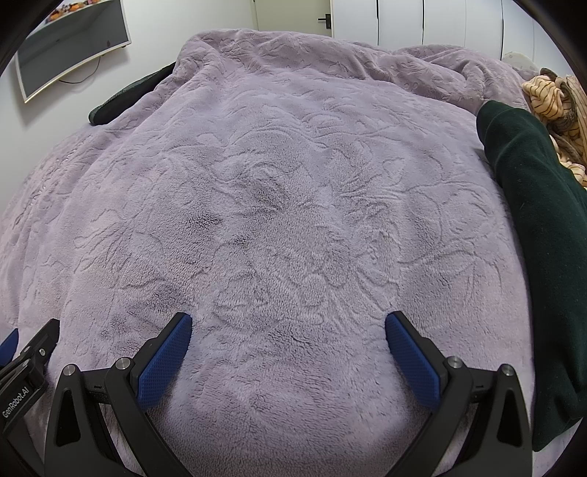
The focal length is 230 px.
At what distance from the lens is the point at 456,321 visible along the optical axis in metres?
0.083

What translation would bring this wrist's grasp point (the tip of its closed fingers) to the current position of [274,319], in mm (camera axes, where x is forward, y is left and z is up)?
(-36, 5, 7)

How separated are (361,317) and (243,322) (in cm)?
5.2

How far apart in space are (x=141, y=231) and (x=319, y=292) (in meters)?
0.102

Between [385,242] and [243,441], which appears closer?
[243,441]

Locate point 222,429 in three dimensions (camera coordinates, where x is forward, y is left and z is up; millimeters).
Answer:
(69, 26, -74)

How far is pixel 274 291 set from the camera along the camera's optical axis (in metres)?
0.097

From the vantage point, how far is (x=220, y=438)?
0.218 feet

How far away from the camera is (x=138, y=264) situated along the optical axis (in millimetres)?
100

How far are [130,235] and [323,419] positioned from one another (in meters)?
0.135

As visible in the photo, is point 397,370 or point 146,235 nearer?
point 397,370

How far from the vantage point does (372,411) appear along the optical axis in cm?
6.9

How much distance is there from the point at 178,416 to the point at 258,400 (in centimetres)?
3.7

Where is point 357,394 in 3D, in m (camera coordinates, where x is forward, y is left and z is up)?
(0.075, -0.030, -0.059)

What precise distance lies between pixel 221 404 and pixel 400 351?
7.7 centimetres

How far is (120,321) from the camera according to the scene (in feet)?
0.301

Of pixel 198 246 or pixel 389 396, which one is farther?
pixel 198 246

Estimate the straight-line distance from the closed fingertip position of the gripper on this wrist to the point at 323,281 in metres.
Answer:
0.041

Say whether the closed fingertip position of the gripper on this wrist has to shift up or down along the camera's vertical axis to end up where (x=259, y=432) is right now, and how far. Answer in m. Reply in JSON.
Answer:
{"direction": "down", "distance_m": 0.037}

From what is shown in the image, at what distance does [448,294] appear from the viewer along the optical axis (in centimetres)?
8.9

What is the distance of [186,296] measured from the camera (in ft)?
0.324

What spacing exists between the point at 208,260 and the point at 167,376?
57mm

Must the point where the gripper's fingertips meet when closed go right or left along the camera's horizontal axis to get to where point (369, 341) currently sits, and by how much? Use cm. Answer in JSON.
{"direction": "right", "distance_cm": 3.6}

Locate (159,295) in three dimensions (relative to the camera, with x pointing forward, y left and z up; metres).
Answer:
(0.098, 0.061, -0.023)

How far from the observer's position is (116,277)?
99mm
